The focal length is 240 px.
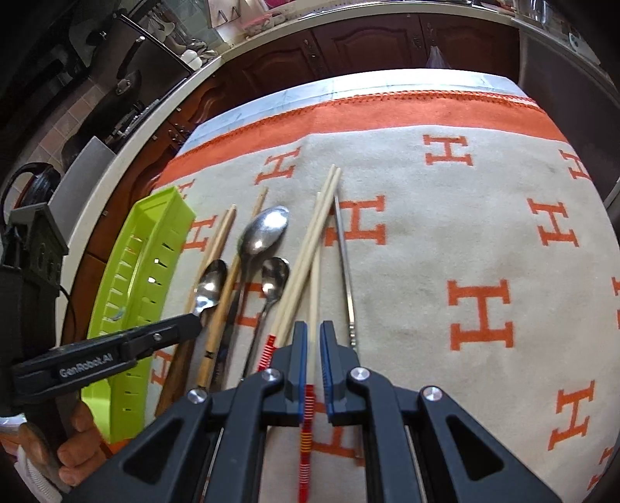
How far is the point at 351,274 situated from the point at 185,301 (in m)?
0.160

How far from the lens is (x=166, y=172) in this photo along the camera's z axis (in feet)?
1.221

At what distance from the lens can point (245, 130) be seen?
1.017 feet

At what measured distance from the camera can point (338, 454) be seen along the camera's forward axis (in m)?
0.111

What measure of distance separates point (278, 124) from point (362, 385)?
12.73 inches

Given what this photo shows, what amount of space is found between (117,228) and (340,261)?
1.669 ft

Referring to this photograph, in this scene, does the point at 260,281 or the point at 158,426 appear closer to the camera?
the point at 158,426

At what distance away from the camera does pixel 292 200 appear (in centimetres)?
20.8

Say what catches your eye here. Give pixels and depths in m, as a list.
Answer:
- metal chopstick [345, 271]: 0.160 m

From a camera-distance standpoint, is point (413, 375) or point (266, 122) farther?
point (266, 122)

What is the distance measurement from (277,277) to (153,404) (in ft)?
0.626

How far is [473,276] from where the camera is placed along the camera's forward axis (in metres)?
0.127

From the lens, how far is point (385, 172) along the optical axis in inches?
7.28

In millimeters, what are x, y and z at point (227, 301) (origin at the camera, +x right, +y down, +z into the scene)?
(-68, 28, 182)

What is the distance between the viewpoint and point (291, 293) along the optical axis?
0.160 meters

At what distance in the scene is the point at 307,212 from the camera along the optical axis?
0.643ft

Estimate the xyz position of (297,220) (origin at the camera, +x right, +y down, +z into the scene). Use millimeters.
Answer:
(-12, -39, 196)

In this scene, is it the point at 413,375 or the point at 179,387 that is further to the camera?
the point at 179,387
